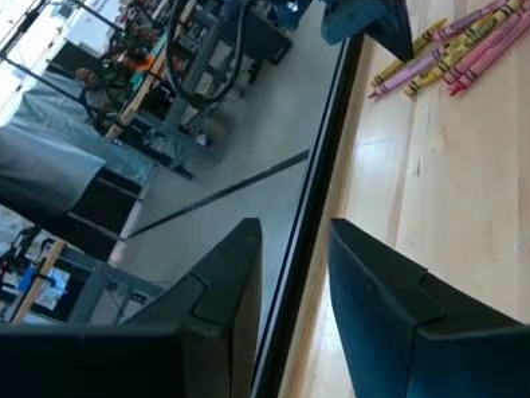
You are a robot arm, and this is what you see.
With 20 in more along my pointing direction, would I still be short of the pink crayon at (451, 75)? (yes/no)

no

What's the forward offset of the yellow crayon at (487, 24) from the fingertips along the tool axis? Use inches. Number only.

10.5

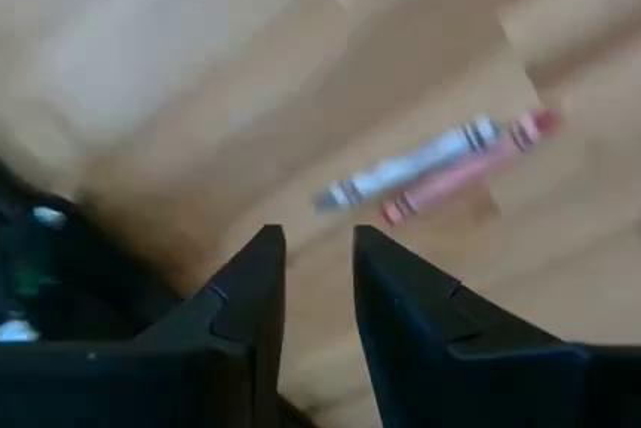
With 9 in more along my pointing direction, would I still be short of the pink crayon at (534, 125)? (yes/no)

no

